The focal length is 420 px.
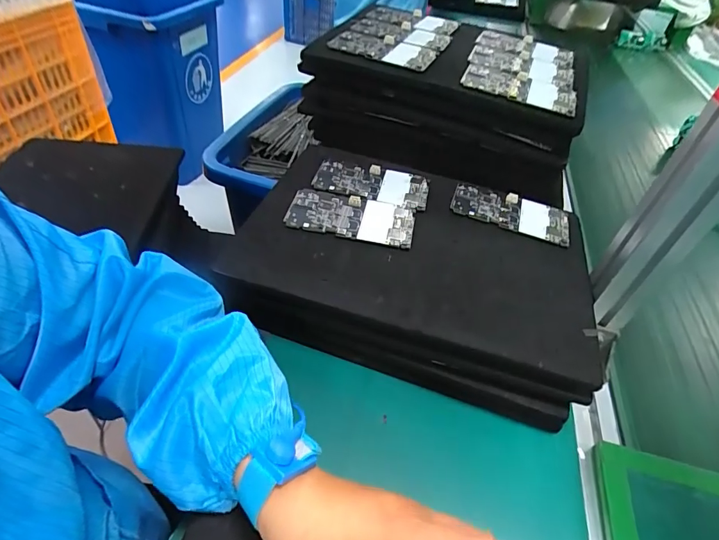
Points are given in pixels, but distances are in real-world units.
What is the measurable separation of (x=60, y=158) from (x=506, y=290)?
0.660m

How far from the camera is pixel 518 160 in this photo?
51.3 centimetres

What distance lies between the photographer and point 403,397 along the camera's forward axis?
0.408 metres

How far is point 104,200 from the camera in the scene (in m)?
0.622

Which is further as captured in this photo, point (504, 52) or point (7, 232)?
point (504, 52)

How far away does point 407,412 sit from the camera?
16.28 inches

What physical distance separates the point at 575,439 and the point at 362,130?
0.421 m

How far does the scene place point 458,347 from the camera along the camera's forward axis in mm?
351

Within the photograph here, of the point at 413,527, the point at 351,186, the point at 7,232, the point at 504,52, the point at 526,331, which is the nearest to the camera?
the point at 413,527

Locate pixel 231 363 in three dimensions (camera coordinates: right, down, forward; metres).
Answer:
(-0.083, 0.061, 0.270)

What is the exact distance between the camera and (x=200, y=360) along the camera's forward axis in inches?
11.36

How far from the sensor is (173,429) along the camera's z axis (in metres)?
0.255

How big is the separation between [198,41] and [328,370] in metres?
1.375

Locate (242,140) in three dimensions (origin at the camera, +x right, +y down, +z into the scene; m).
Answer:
(-0.235, -0.260, 0.840)

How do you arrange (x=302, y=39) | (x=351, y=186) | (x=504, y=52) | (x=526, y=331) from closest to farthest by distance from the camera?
(x=526, y=331), (x=351, y=186), (x=504, y=52), (x=302, y=39)

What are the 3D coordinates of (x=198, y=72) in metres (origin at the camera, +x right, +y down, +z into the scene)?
(-0.565, -0.696, 1.473)

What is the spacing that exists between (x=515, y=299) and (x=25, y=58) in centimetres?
96.8

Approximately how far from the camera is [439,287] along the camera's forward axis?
1.275 feet

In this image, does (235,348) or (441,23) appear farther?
(441,23)

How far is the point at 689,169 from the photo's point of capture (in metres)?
0.305

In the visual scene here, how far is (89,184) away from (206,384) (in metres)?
0.522

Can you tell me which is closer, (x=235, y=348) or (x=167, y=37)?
(x=235, y=348)

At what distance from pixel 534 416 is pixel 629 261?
6.22 inches
